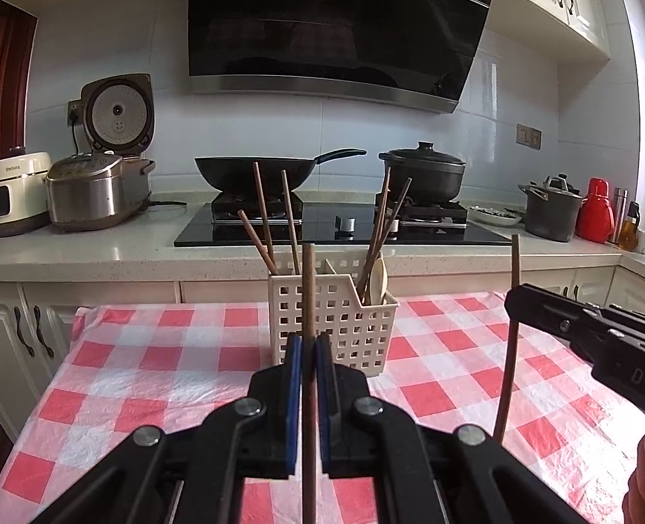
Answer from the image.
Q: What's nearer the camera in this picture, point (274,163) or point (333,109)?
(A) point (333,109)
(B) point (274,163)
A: B
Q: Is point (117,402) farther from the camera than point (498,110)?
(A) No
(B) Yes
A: A
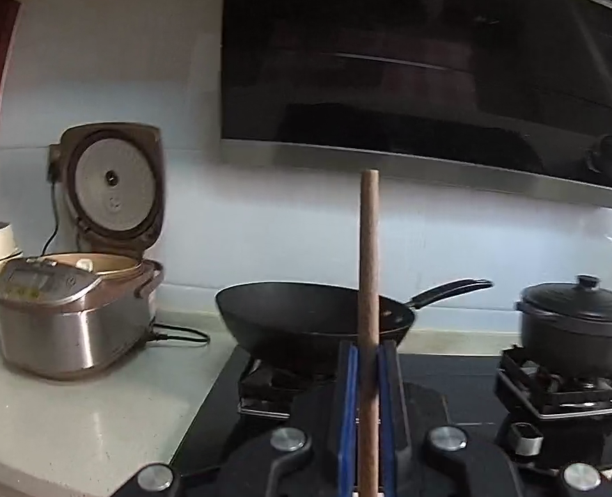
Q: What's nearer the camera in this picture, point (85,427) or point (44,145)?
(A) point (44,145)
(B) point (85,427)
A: B
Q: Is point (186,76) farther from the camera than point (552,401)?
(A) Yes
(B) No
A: A
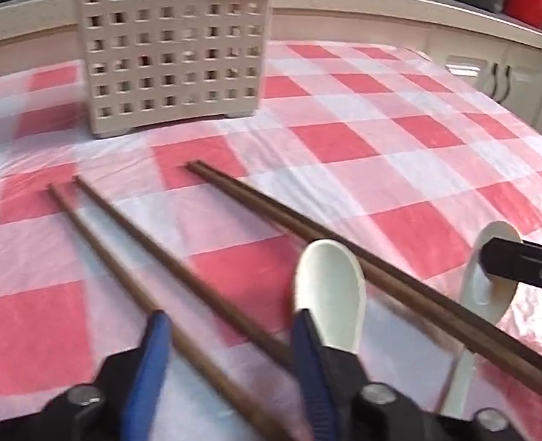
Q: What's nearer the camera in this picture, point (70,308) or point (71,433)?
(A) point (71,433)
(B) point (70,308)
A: A
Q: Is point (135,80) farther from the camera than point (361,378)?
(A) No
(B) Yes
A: B
